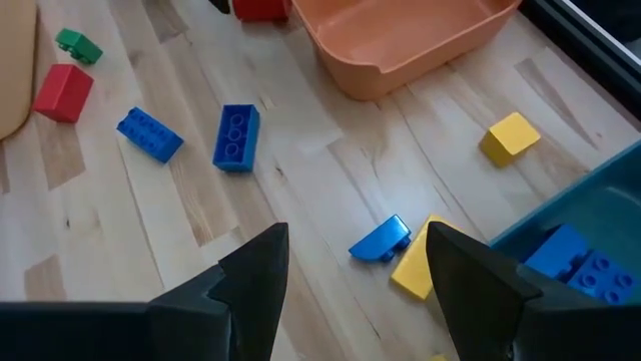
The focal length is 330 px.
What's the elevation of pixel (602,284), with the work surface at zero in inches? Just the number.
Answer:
1.0
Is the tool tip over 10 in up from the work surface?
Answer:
no
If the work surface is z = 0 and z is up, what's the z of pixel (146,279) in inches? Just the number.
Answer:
0.0
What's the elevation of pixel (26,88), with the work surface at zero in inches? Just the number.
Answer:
0.7
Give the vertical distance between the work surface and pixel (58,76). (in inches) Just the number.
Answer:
1.2
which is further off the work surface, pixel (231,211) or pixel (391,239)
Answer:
pixel (391,239)
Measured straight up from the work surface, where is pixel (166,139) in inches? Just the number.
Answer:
0.7
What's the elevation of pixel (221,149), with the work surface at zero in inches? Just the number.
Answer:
0.8
